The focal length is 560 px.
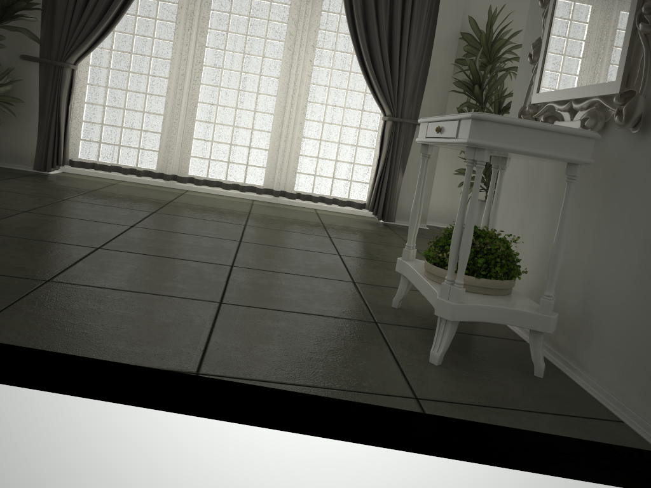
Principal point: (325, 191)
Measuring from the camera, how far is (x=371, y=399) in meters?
1.46

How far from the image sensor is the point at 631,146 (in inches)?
69.7

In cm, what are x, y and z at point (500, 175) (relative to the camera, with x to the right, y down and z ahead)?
(73, -7, 234)

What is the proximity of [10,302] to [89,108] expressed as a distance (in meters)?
3.41

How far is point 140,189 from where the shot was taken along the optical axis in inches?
188

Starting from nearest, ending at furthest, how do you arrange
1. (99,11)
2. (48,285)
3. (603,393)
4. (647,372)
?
(647,372) → (603,393) → (48,285) → (99,11)

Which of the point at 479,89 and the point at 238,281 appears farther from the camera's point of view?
the point at 479,89

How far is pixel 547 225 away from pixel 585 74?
600mm

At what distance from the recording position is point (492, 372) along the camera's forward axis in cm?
179

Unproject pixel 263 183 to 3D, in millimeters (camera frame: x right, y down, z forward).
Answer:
(-549, -62, 4969)

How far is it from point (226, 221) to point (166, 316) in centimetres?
205

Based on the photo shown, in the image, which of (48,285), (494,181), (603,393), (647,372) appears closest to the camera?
(647,372)

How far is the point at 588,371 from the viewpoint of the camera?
182cm

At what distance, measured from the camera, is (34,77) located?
479 cm

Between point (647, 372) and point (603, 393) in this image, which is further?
point (603, 393)

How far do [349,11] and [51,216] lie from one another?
2893 mm

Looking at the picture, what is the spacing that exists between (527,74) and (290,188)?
2740 mm

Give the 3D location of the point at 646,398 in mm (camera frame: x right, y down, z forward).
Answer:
(882, 570, 1540)

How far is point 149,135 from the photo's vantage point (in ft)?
16.1

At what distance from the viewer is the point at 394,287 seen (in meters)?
2.73

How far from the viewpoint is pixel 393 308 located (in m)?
2.35

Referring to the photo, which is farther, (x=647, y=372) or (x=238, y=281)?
(x=238, y=281)

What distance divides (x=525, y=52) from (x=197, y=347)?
6.60 ft
